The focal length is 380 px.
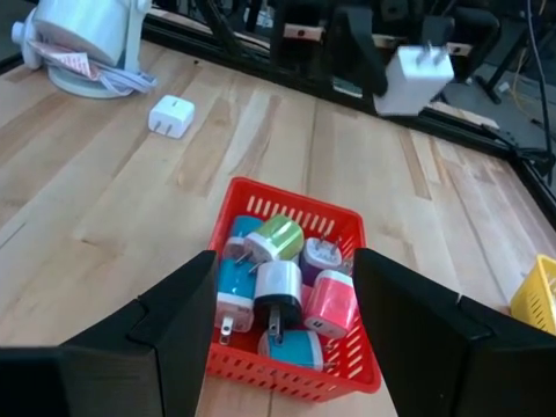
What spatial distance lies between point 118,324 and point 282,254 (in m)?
0.20

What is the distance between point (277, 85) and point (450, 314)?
597 mm

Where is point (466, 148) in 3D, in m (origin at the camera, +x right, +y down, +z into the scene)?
(0.316, -0.101, 0.648)

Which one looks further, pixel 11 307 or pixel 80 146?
pixel 80 146

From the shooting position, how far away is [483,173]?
59.8 cm

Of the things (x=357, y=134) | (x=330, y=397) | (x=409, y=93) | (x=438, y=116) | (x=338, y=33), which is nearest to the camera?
(x=330, y=397)

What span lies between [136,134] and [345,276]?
0.929 feet

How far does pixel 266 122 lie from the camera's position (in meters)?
0.52

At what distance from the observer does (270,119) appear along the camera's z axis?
525mm

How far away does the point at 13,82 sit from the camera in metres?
0.41

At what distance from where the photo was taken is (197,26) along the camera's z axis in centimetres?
67.8

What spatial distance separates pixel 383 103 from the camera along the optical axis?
0.28 metres

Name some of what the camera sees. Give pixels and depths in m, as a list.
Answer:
- red tray (292, 386): 0.227 m

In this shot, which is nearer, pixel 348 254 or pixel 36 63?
pixel 348 254

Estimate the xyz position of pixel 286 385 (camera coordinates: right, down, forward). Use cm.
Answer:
(0.5, 10.6, 22.7)

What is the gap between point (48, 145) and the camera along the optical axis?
1.160ft

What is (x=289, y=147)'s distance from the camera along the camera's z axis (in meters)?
0.48

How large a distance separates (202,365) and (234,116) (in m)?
0.45
